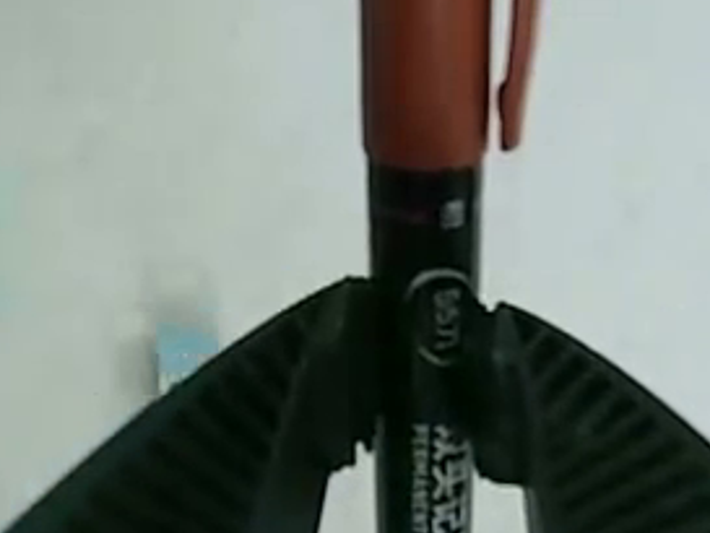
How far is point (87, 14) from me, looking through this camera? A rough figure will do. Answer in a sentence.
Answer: Point (87, 14) has a depth from the camera of 32 centimetres.
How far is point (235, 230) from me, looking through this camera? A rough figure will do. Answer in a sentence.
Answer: Point (235, 230) has a depth from the camera of 32 centimetres.
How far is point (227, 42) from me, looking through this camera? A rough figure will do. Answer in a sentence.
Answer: Point (227, 42) has a depth from the camera of 32 centimetres.
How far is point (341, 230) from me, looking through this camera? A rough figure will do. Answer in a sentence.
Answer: Point (341, 230) has a depth from the camera of 32 centimetres.
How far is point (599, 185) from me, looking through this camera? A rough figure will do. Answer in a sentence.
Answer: Point (599, 185) has a depth from the camera of 33 centimetres.
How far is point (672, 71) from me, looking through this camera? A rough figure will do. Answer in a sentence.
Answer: Point (672, 71) has a depth from the camera of 34 centimetres.
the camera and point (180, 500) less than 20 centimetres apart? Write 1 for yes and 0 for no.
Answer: 1
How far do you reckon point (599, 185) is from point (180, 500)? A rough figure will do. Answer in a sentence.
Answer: From point (599, 185) to point (180, 500) it is 25 centimetres.
